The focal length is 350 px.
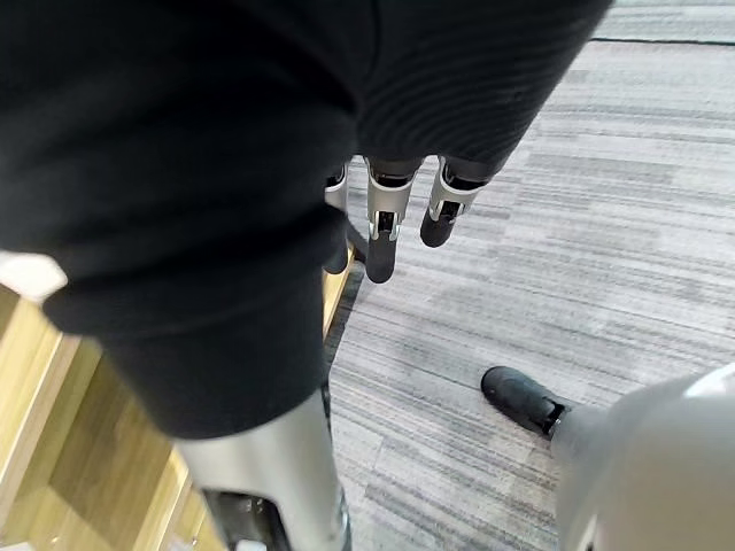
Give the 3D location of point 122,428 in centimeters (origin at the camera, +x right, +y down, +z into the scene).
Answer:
(-29.8, 17.6, 43.7)

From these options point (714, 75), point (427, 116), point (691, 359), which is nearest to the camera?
point (427, 116)

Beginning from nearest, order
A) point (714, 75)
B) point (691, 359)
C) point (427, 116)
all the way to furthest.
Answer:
1. point (427, 116)
2. point (691, 359)
3. point (714, 75)

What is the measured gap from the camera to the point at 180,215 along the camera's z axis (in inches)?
1.73

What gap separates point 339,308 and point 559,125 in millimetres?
521

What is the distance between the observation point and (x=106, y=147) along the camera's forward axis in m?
0.038

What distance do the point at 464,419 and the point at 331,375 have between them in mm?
251

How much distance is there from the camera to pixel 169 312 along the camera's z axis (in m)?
0.047

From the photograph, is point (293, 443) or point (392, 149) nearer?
point (293, 443)

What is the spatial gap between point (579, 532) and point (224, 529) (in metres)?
0.200

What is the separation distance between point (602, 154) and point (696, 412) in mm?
584

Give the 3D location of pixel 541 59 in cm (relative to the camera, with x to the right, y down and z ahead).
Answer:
(3.2, -4.0, 6.0)

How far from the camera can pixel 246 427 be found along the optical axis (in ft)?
0.191

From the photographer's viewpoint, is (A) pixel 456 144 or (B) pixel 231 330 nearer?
(B) pixel 231 330

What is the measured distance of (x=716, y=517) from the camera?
11.1 cm

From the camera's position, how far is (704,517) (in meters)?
0.114

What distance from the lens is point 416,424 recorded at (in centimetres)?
58.1

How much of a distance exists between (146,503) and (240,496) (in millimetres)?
461

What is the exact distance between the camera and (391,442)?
589mm

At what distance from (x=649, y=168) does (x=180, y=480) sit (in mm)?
794

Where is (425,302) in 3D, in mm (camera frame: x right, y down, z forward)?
(121, 25, 631)

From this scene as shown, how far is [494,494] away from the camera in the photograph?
0.513 meters

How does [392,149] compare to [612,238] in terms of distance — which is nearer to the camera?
[392,149]
